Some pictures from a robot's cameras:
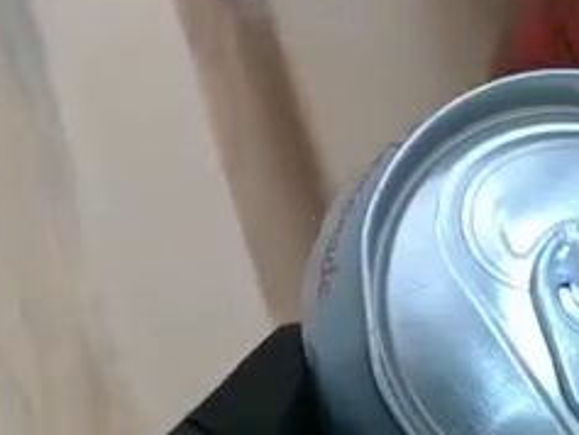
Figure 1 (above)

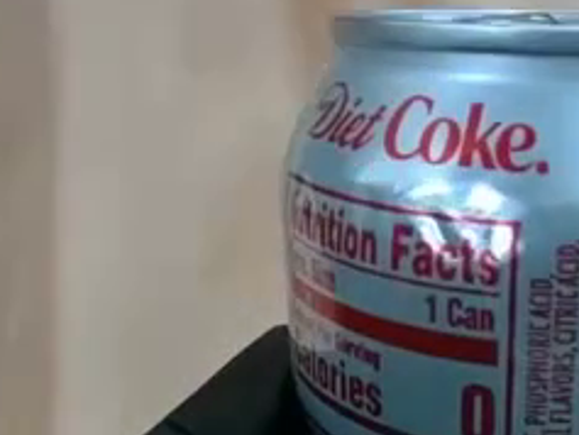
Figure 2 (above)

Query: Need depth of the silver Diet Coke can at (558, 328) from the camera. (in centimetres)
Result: ~6.1 centimeters
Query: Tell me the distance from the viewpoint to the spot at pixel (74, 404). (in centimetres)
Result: ~25.3 centimeters
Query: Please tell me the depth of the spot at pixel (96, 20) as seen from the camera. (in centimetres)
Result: ~36.1 centimeters
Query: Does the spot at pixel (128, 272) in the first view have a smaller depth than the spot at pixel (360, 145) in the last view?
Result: no
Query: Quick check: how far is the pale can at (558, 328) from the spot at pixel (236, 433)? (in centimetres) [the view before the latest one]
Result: ~3.3 centimeters
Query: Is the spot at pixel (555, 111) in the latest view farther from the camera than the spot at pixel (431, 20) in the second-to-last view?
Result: no
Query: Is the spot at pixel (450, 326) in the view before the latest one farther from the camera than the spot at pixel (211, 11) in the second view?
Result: no
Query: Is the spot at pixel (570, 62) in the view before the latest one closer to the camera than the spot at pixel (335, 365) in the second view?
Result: no
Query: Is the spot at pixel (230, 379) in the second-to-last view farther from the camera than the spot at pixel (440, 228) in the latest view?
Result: yes
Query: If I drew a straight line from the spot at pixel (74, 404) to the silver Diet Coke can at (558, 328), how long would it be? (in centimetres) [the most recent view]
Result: ~21.4 centimeters
